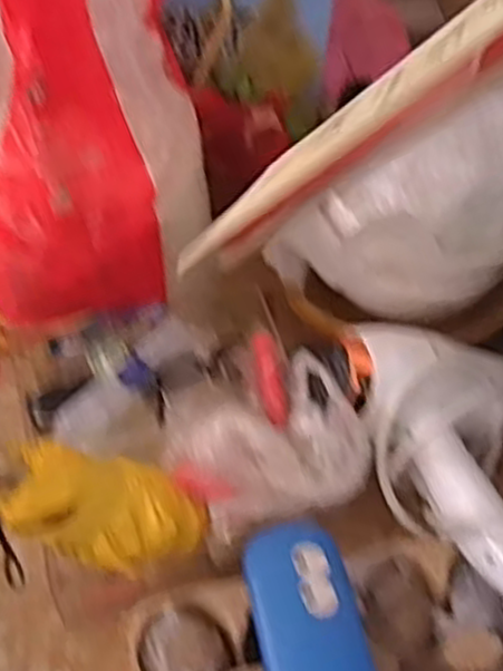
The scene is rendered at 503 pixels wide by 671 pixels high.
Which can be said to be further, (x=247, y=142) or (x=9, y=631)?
(x=247, y=142)

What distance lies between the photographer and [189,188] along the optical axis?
2.161 ft

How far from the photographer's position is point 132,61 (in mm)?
560

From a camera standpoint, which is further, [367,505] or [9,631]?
[367,505]

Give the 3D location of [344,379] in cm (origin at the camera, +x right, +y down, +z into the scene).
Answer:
(6.5, 3.0, 61.2)

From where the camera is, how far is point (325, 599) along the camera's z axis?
1.754 ft

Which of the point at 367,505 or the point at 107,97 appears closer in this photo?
the point at 107,97

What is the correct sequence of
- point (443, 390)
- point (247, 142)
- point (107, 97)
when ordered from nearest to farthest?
point (107, 97), point (443, 390), point (247, 142)

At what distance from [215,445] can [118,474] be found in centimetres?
6.7

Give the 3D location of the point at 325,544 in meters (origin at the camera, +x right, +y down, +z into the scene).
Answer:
(0.046, 0.131, 0.553)

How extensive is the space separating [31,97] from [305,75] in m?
0.284

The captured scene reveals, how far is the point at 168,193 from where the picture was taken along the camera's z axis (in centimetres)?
62.6

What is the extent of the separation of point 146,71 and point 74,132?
6.7cm

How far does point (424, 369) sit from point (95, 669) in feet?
1.011

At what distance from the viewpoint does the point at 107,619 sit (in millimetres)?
619

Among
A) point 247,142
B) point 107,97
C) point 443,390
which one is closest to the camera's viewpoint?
point 107,97

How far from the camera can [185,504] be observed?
59.7cm

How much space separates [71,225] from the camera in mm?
586

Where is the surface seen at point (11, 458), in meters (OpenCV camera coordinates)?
(-0.144, 0.073, 0.521)

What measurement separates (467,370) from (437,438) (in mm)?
65

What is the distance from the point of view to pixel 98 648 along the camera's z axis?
0.609 meters

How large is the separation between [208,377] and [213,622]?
7.09 inches

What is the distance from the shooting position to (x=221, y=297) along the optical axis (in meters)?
0.794
